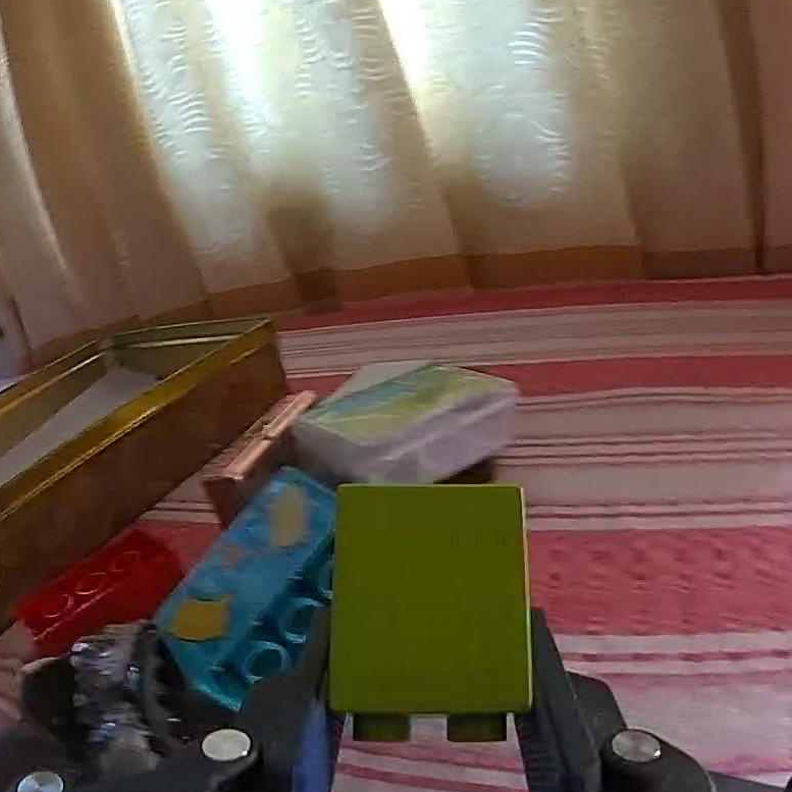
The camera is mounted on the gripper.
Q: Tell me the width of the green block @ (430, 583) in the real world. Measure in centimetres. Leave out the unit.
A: 3.0
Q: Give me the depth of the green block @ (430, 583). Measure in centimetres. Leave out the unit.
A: 9.6
